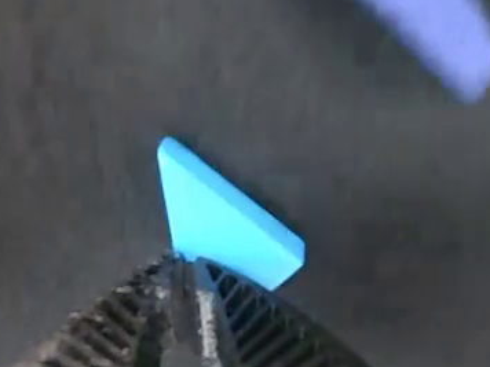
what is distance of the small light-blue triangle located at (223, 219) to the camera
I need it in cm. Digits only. 11.9
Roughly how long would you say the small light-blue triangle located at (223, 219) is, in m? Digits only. 0.032
